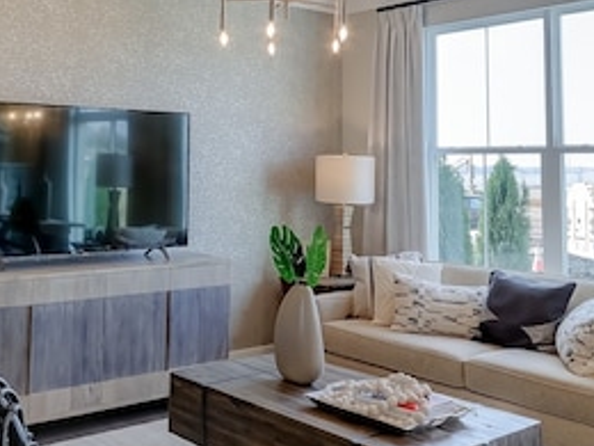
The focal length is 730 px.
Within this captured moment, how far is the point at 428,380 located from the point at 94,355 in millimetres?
1845

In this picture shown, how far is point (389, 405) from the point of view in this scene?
9.43 feet

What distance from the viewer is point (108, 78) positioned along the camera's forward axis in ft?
14.9

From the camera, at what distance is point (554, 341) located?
4213 millimetres

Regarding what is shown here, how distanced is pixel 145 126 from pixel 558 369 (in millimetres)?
2624

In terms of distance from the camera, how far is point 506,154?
204 inches

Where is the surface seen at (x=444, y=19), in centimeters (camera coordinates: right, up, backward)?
(103, 146, -535)

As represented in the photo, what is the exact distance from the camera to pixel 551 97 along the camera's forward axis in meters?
4.93

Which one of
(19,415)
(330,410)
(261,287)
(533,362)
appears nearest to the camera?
(19,415)

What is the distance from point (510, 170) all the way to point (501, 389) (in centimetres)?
177

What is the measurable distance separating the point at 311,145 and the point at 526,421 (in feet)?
10.8

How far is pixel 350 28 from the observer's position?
594 centimetres

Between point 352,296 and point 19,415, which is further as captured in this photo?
point 352,296

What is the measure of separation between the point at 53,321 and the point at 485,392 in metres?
2.28

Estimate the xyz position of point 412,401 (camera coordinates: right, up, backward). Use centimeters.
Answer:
(42, -66, -290)

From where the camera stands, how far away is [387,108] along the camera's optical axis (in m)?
5.60

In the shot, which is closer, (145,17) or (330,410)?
(330,410)

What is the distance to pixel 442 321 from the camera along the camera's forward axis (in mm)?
4529

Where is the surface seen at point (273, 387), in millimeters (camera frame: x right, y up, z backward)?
(-117, -709, -3260)

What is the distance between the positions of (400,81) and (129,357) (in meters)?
2.83

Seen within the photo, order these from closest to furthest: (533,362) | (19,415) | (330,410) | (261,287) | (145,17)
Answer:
(19,415), (330,410), (533,362), (145,17), (261,287)

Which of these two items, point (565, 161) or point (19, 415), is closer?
point (19, 415)

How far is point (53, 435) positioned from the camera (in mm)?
3916
